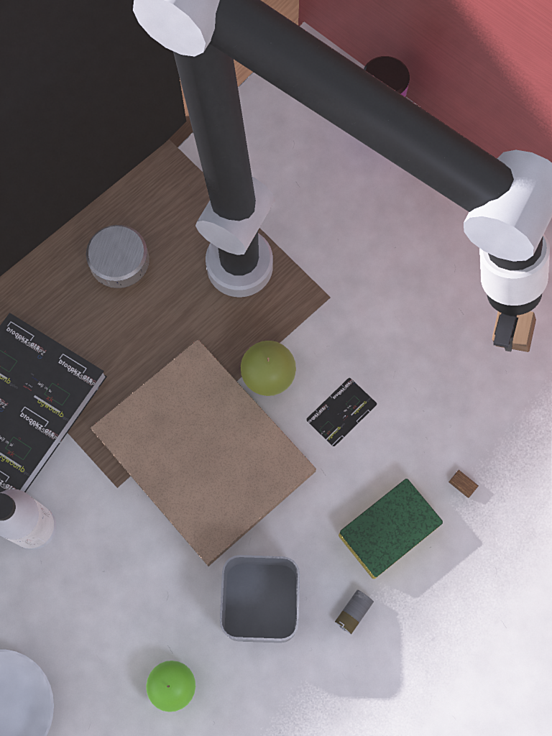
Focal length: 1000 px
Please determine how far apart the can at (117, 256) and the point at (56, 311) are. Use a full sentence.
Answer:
The can at (117, 256) and the point at (56, 311) sit about 0.4 ft from each other.
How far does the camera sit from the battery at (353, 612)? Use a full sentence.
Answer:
The camera depth at the battery at (353, 612) is 4.1 ft.
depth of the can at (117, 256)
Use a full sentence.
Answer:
From where the picture was taken, the can at (117, 256) is about 4.6 ft away.
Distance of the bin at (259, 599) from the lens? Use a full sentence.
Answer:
The camera depth at the bin at (259, 599) is 4.2 ft.
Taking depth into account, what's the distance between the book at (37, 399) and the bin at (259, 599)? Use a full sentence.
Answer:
From the book at (37, 399) to the bin at (259, 599) it is 1.3 ft.
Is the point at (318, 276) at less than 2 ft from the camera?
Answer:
no
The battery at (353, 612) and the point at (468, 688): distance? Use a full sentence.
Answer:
The Euclidean distance from the battery at (353, 612) to the point at (468, 688) measures 0.6 ft.
